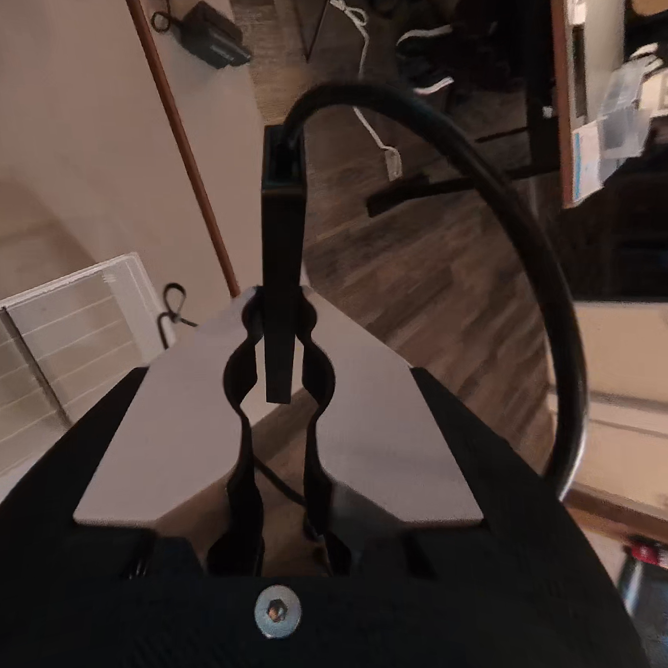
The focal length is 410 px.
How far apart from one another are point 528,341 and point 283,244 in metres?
4.149

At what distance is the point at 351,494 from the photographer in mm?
69

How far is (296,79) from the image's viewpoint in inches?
64.11

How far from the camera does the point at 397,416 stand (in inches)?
3.37

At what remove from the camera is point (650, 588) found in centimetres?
420.2

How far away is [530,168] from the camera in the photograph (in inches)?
70.45

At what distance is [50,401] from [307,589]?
1.828ft

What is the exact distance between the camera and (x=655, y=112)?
2029mm

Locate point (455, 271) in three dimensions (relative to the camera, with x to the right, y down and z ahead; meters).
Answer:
(0.754, -0.408, 2.786)

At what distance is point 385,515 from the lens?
6.7cm

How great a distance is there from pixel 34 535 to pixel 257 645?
3.8cm

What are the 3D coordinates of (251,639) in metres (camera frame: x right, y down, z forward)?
(-0.010, 0.036, 0.048)

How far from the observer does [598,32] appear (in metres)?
1.485

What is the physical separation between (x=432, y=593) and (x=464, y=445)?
0.031 m

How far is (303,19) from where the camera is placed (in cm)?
162.4

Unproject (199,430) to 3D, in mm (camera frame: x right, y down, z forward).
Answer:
(-27, 19, 77)

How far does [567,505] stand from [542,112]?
279.1 centimetres
